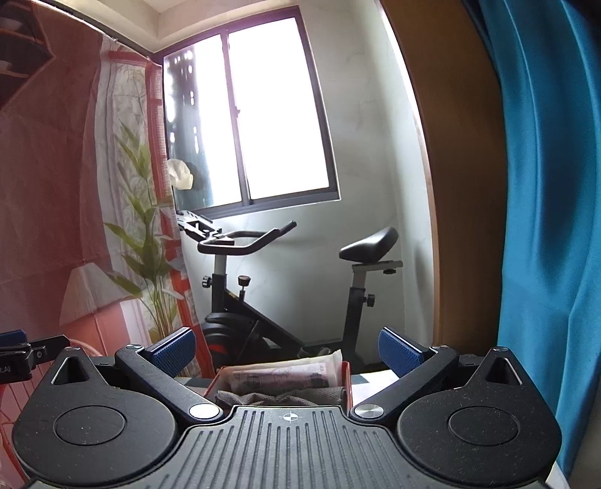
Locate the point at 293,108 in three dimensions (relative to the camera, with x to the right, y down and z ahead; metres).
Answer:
(0.029, -0.850, 1.386)

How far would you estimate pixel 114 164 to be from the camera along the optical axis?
26.71 inches

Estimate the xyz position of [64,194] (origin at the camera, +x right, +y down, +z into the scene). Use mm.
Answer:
(-540, -165, 502)

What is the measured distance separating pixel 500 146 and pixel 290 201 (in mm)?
1047

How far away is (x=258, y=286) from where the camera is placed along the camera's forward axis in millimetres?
1449

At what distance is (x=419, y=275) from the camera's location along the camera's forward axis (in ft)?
3.192

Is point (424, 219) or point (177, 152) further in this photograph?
point (177, 152)

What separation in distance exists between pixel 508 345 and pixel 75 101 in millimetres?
1218

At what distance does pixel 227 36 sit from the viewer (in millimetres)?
1320

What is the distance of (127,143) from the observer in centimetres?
73.5

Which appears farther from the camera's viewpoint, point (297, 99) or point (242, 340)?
point (297, 99)

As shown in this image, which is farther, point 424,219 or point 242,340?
point 242,340

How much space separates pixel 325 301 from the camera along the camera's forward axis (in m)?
1.392

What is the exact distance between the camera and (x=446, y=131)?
60.5 cm

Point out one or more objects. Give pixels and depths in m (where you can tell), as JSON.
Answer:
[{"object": "plant", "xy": [150, 263], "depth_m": 0.840}, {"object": "printed packet", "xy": [286, 374], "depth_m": 0.576}, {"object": "red box", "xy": [346, 380], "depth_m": 0.556}, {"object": "blue curtain", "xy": [545, 188]}]

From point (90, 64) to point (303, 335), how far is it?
4.936ft

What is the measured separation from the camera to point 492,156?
58.4 cm

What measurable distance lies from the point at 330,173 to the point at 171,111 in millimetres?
1156
